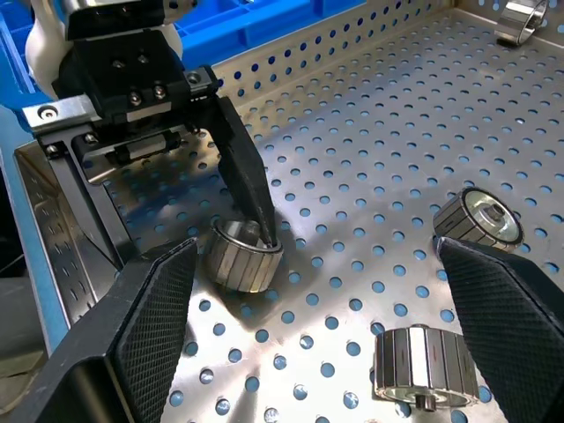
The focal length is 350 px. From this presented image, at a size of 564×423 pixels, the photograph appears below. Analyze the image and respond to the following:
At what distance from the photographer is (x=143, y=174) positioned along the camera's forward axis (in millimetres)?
231

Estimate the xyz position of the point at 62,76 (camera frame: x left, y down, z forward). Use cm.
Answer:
(9.1, -5.7, 14.4)

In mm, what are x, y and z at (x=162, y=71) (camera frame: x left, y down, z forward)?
(49, -59, 144)

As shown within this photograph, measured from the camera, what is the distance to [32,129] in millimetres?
126

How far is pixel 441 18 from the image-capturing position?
0.337 m

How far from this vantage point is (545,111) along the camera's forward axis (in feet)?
0.801

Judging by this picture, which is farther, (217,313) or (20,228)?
(20,228)

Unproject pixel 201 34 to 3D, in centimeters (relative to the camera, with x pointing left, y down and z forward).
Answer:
(5.1, -11.5, 22.3)

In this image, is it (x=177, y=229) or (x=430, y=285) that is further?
(x=177, y=229)

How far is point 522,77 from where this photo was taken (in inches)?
10.66

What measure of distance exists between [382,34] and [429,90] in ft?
0.277

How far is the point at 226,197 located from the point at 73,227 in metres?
0.091

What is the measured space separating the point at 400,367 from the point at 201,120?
14.2cm

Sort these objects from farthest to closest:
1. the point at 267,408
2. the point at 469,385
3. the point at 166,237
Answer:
the point at 166,237 > the point at 267,408 > the point at 469,385

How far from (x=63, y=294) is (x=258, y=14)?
20.9 cm

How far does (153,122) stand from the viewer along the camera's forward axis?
160mm

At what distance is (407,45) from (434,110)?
0.094 metres

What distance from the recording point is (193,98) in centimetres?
16.4

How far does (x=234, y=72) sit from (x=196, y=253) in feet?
0.605

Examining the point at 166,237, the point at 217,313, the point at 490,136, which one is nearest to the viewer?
the point at 217,313

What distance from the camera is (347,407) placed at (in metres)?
0.142

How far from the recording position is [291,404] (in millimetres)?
143
